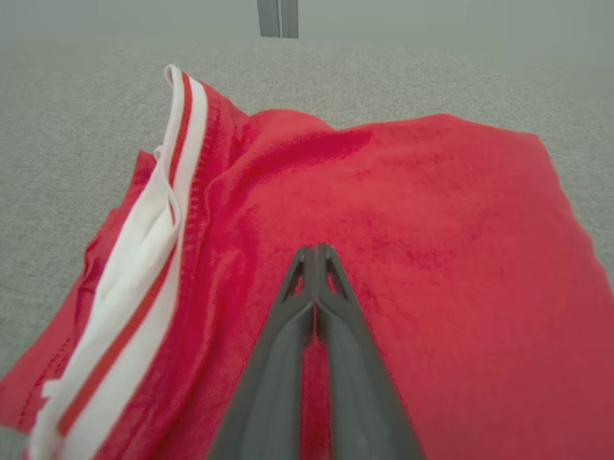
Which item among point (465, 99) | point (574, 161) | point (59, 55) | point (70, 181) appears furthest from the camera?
point (59, 55)

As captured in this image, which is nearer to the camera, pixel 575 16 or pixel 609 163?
pixel 609 163

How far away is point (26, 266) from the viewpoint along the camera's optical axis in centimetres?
14.9

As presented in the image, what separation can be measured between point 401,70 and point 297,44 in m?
0.11

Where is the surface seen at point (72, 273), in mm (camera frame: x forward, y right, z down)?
(146, -112, 21)

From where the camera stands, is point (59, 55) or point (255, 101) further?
point (59, 55)

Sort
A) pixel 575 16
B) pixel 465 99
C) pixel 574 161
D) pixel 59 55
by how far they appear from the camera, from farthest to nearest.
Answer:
pixel 575 16, pixel 59 55, pixel 465 99, pixel 574 161

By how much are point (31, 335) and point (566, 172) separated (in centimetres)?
30.0

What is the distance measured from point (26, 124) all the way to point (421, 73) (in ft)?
1.03

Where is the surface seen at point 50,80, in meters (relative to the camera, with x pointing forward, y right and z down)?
(0.259, -0.219, -0.128)

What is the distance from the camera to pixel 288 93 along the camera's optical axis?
0.24 m

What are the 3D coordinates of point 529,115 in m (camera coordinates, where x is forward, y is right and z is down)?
(0.236, 0.167, -0.086)

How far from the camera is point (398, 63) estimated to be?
0.938 ft

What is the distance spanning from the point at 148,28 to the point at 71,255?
25.81 inches

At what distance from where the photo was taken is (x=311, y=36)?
0.61 m

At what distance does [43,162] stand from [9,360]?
0.407ft

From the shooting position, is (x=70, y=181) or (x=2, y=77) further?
(x=2, y=77)

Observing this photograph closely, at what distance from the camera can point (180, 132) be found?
0.414 ft

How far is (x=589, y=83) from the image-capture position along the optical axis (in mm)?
282

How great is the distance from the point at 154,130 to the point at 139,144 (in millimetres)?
15

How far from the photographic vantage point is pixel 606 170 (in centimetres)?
20.1

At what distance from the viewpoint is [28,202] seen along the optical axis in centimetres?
17.2

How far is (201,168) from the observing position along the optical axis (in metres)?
0.13
